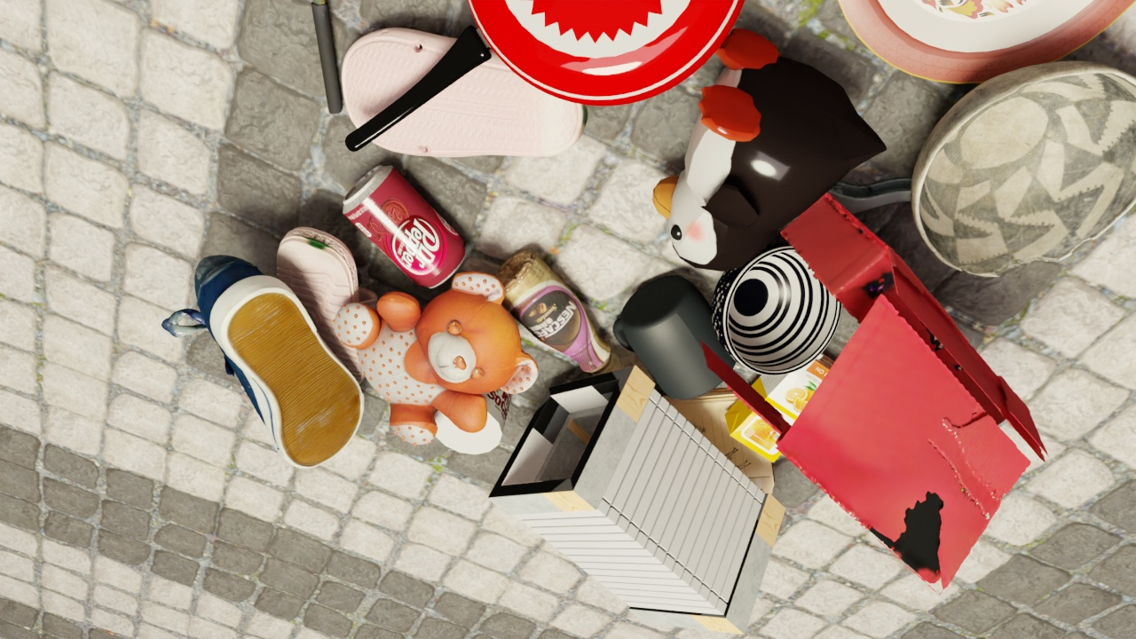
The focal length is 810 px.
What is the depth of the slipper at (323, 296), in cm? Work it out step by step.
Opposite edges: (276, 262), (362, 378)
Actual span across the line of sight: about 14.9 cm
Apparent span = sqrt((362 - 276)^2 + (378 - 262)^2) = 144 px
Depth = focal length * actual span / apparent span = 810 * 14.9 / 144 = 83.8 cm
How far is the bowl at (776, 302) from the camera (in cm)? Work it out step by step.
Opposite edges: (734, 269), (808, 365)
Actual span across the line of sight: about 11.3 cm
Apparent span = sqrt((808 - 734)^2 + (365 - 269)^2) = 121 px
Depth = focal length * actual span / apparent span = 810 * 11.3 / 121 = 75.6 cm
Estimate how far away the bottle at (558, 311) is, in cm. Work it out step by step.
Opposite edges: (505, 260), (609, 370)
Actual span across the line of sight: about 15.2 cm
Apparent span = sqrt((609 - 505)^2 + (370 - 260)^2) = 151 px
Depth = focal length * actual span / apparent span = 810 * 15.2 / 151 = 81.5 cm
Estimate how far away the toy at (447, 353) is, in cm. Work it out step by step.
Opposite edges: (402, 292), (474, 453)
Actual span across the line of sight: about 16.9 cm
Apparent span = sqrt((474 - 402)^2 + (453 - 292)^2) = 176 px
Depth = focal length * actual span / apparent span = 810 * 16.9 / 176 = 77.8 cm
